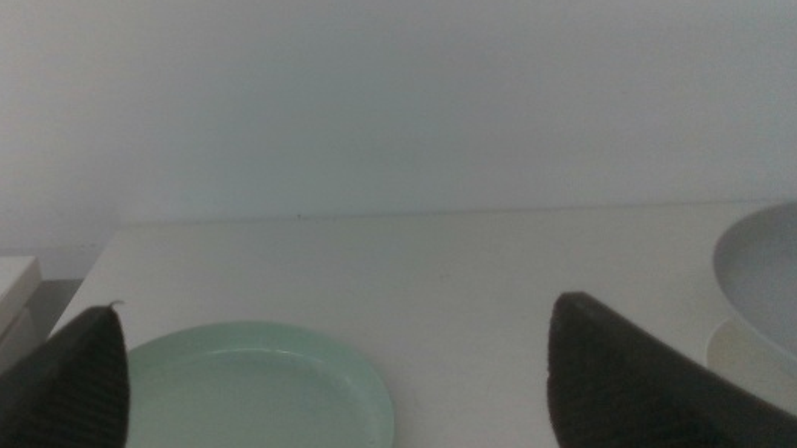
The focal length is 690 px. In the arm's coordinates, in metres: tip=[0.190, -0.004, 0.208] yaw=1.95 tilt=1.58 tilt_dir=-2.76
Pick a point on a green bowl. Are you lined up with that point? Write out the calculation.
Green bowl: pixel (262, 385)
Where the gripper would land, going straight down: below the image
Offset right in the image ≈ -0.044 m
Offset up in the image ≈ 0.247 m
Image right, in the arm's axes = (cos(yaw), sin(yaw)) = (cos(1.95), sin(1.95)) = (-0.370, 0.929)
Image up, in the arm's axes = (-sin(yaw), cos(yaw)) = (-0.929, -0.370)
Move = offset right · image right + offset up · image up = -0.044 · (-0.370, 0.929) + 0.247 · (-0.929, -0.370) = (-0.213, -0.132) m
Target = tip + move = (0.190, -0.004) + (-0.213, -0.132) = (-0.023, -0.136) m
Distance to move = √((-0.213)² + (-0.132)²) = 0.251 m
Lined up (within 0.02 m)? 0.251 ≥ 0.02, so no
